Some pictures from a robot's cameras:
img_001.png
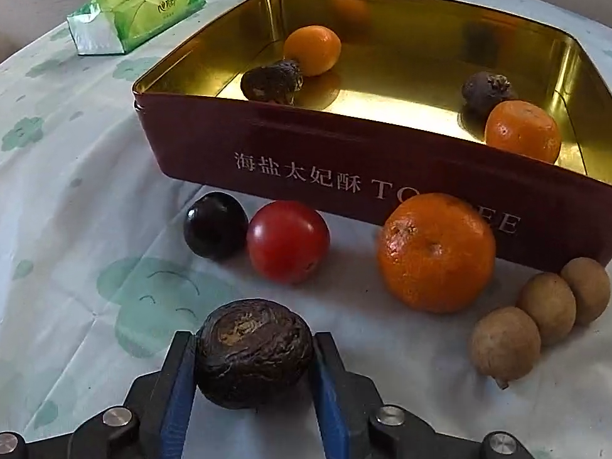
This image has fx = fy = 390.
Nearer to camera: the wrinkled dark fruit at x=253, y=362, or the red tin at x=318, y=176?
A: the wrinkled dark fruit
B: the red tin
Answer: A
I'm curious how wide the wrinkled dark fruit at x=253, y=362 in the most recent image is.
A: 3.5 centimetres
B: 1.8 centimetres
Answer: A
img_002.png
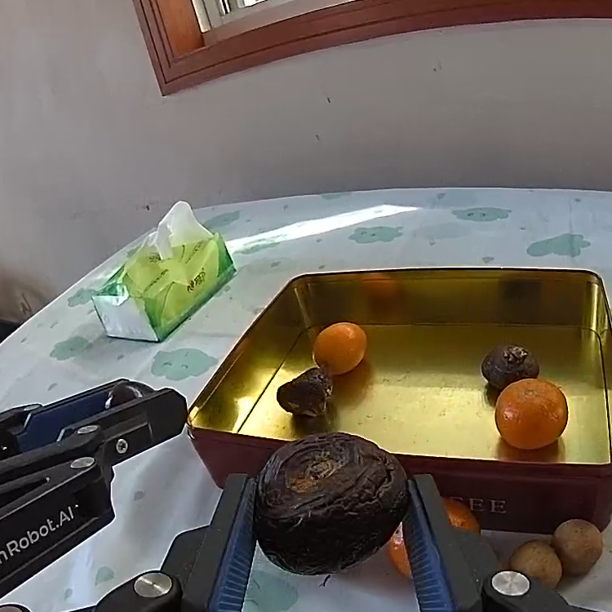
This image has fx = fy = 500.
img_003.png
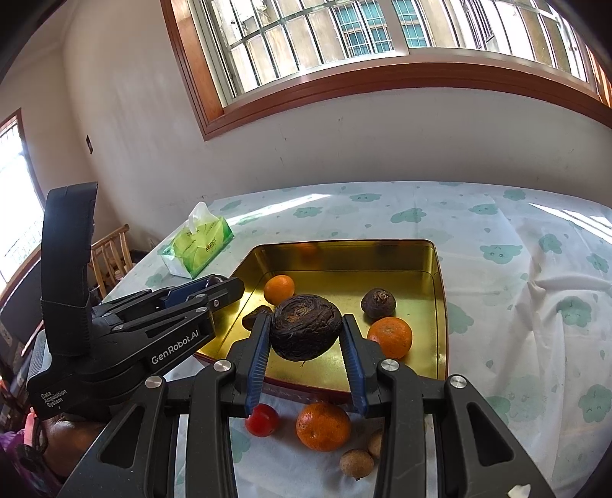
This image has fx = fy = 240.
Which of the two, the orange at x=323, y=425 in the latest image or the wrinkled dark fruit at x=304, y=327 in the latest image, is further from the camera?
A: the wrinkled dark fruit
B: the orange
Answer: B
